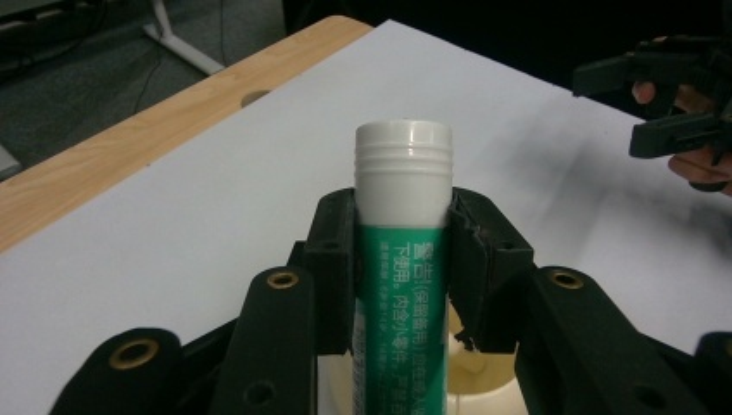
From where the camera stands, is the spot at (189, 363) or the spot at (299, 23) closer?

I'd say the spot at (189, 363).

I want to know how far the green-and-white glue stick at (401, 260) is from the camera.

83 mm from the camera.

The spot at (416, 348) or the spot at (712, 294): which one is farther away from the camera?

The spot at (712, 294) is deeper.

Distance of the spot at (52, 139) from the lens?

I'd say 1193 mm.

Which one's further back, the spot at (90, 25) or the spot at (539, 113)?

Farther: the spot at (90, 25)

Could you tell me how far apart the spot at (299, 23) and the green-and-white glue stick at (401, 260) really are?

roughly 1654 mm

